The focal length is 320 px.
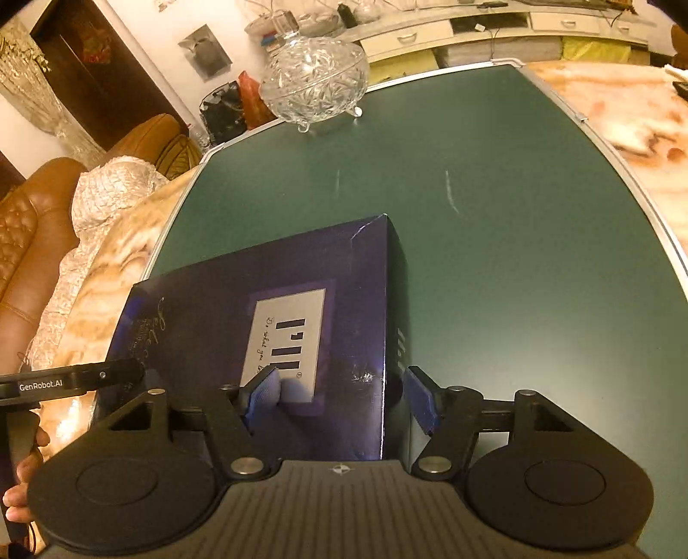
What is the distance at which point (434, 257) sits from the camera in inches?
8.82

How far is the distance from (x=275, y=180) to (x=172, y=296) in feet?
0.658

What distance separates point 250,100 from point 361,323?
1870 millimetres

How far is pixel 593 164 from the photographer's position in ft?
0.670

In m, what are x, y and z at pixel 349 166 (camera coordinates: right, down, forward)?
(0.009, -0.139, 0.326)

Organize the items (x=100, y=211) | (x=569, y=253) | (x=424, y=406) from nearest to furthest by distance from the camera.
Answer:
(x=424, y=406)
(x=569, y=253)
(x=100, y=211)

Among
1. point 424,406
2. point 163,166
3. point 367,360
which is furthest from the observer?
point 163,166

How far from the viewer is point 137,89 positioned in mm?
1616

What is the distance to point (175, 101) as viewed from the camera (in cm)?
170.0

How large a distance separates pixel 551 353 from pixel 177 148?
62.28 inches

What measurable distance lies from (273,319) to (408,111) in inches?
12.59

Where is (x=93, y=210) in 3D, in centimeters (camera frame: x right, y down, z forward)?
(-106.1, -36.8, 103.8)

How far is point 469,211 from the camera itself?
23.3 cm

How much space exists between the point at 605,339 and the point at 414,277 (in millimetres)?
138

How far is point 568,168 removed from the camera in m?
0.214

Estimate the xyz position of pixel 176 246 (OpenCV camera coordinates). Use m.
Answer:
(-0.222, -0.068, 0.390)

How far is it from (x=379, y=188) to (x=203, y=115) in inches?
75.15

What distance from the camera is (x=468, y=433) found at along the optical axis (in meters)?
0.069

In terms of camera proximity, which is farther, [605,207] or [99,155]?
[99,155]

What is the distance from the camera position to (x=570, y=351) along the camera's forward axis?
15.1cm

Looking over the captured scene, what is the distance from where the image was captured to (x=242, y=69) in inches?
59.89

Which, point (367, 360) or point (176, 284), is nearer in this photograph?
point (367, 360)
